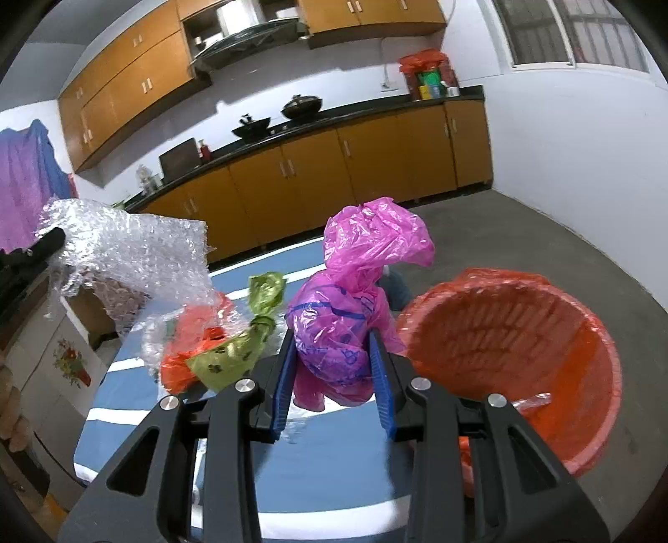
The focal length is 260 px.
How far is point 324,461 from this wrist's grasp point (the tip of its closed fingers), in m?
0.143

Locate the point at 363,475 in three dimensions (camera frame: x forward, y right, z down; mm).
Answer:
(164, 24, 170)

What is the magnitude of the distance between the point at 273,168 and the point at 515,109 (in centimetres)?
169.8

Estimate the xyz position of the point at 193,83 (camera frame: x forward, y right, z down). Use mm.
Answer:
(1375, -1091, -1457)

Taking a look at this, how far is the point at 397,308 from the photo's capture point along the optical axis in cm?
72.7

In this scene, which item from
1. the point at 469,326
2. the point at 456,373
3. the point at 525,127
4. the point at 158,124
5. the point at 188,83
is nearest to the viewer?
the point at 469,326

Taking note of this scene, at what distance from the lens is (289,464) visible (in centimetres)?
18.7

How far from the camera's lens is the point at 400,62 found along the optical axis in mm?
1631

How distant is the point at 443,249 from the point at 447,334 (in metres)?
1.079

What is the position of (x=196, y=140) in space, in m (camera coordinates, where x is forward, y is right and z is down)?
(1.839, -1.224, -1.163)

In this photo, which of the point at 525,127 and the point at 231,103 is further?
the point at 231,103

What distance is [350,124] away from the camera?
1468 mm

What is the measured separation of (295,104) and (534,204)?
1.781 meters

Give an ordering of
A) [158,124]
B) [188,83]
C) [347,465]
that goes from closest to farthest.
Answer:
[347,465] → [188,83] → [158,124]

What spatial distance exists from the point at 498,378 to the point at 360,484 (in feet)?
1.077

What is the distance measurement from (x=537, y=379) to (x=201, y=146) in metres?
2.489

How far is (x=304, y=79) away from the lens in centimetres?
170.6

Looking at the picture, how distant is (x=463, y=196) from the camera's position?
70.04 inches

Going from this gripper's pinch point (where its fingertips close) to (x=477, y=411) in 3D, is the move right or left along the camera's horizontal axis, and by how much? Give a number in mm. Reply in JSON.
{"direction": "right", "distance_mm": 46}

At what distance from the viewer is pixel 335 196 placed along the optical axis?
1.710 m

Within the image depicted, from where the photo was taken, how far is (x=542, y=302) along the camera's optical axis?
264mm

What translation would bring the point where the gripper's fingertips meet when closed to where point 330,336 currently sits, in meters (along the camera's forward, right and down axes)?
(-0.026, -0.002, -0.010)

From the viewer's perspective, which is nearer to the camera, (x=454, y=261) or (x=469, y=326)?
(x=469, y=326)

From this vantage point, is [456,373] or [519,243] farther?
[519,243]

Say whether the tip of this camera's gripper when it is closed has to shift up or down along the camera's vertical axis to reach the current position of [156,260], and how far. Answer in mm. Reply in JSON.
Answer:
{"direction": "up", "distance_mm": 45}

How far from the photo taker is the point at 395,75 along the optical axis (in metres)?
1.727

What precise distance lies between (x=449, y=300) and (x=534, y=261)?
1067 mm
